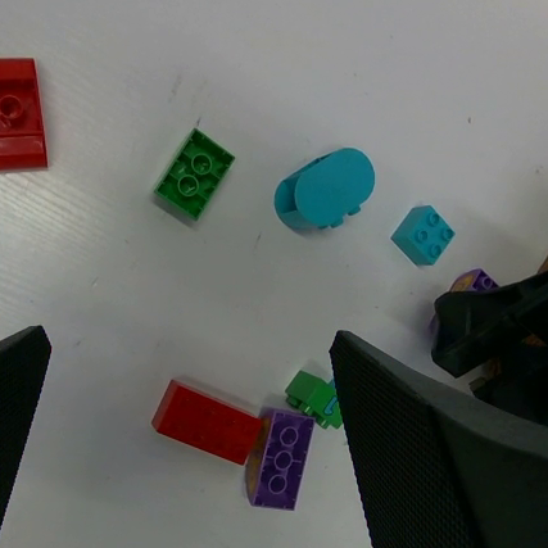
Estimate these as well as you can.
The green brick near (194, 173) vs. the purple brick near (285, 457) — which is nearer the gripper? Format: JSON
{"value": "green brick"}
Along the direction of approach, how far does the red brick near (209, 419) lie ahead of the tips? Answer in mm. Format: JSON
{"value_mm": 50}
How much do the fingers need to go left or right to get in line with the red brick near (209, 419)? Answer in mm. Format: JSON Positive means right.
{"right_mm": 7}
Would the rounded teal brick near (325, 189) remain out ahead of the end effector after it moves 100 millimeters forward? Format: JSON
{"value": true}
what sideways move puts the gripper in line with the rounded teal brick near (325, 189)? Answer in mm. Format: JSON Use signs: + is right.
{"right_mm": 78}
